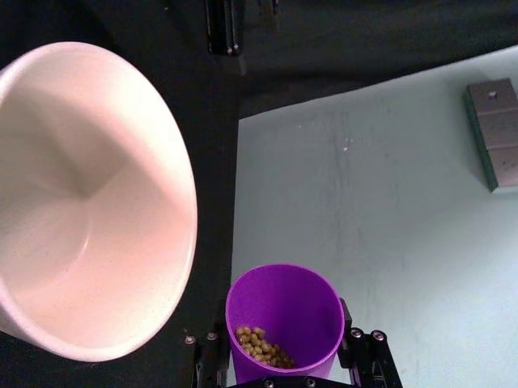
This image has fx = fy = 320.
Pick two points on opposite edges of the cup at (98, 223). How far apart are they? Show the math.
Actual span: about 12.5 cm
Edges: (98, 47), (98, 360)
Apparent span = 360 - 47 = 313 px
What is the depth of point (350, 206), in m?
0.74
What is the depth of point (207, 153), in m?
0.43
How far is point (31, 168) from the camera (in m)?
0.17
